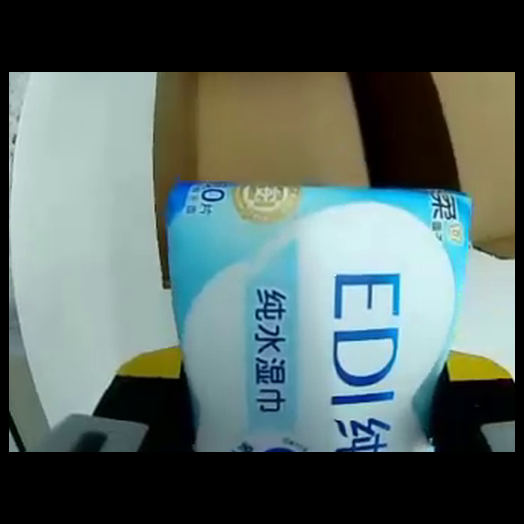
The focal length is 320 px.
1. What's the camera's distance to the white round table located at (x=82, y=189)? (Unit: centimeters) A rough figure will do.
24 cm
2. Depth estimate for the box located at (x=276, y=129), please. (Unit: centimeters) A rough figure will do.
23 cm
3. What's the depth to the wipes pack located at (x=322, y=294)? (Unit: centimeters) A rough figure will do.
8 cm
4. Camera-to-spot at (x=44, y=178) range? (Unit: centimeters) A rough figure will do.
24 cm
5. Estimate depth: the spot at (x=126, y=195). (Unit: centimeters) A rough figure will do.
24 cm
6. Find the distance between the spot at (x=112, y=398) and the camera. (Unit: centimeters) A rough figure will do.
8 cm
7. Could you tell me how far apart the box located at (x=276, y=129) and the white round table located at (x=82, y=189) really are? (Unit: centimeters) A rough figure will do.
18 cm
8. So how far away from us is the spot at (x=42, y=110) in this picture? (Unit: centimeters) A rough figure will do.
24 cm
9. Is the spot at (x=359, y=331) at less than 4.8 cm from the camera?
no
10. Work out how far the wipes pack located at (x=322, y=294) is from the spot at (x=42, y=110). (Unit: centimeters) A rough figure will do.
33 cm
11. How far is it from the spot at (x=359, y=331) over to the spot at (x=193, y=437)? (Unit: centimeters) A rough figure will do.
6 cm
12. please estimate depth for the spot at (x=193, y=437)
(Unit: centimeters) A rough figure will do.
8 cm
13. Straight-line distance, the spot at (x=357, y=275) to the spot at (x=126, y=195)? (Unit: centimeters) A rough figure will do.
22 cm
